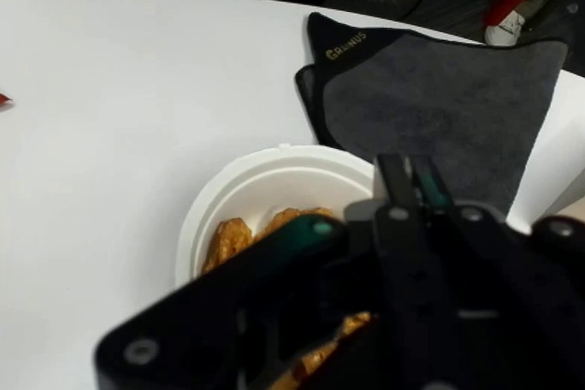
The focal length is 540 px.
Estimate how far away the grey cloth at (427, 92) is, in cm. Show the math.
Real size ≈ 17.4 cm
Opposite edges: (347, 67), (539, 129)
Size in pixels = √((539 − 347)² + (129 − 67)²) = 202 px
Depth = focal length × real size ÷ size in pixels = 540 × 17.4 ÷ 202 = 46.5 cm
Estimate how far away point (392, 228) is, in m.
0.12
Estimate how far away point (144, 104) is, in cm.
37.2
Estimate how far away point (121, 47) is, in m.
0.39
